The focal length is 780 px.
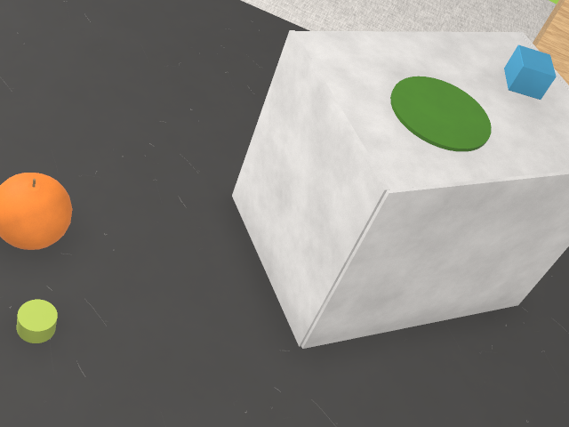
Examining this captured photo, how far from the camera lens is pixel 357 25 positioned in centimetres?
250.5

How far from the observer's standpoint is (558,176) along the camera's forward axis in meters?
0.753

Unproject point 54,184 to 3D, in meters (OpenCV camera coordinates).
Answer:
(-0.233, -0.029, 0.797)

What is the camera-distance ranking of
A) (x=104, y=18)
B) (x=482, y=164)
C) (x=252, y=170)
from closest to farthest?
(x=482, y=164), (x=252, y=170), (x=104, y=18)

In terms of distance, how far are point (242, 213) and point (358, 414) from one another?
0.275 meters

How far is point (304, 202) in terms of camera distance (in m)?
0.792

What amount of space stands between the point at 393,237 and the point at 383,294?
0.340 feet

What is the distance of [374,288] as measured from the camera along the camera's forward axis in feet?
2.590

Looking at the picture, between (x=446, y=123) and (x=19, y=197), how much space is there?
16.61 inches

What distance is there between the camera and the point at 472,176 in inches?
27.99

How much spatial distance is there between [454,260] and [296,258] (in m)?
0.163

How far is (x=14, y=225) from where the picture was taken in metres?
0.770

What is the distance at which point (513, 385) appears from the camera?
884 mm

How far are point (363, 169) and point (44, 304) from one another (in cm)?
33.2

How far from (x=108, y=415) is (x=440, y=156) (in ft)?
1.269

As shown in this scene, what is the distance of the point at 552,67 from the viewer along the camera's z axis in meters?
0.820

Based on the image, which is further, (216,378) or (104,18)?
(104,18)

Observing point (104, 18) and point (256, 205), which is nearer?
point (256, 205)

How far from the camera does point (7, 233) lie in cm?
77.7

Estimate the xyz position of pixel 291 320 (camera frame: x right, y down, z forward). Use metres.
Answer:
(0.007, 0.115, 0.846)

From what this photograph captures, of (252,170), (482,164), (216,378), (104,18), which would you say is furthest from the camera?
(104,18)

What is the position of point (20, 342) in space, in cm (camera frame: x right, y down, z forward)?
(-25.1, 12.3, 74.6)
